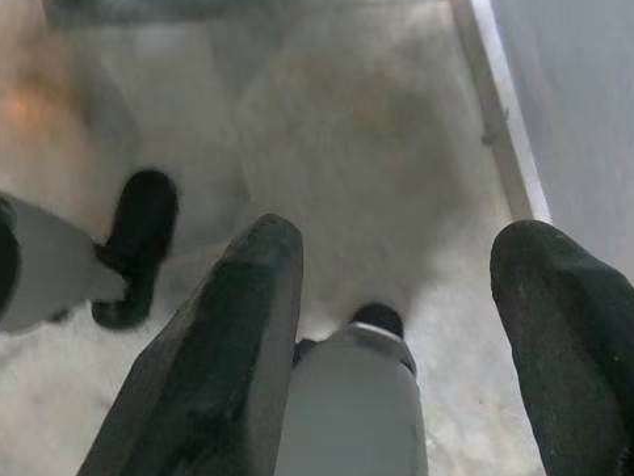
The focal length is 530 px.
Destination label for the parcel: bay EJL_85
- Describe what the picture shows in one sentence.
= A blurry downward view shows two dark gripper fingers above a pale floor, with grey leg-like parts ending in black feet below.
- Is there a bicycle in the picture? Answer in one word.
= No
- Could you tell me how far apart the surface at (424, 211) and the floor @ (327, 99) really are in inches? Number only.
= 6.7
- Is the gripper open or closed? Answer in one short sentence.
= The gripper is open.
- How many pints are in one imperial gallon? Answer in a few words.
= Eight pints
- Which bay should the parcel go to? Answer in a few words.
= Bay EJL_85
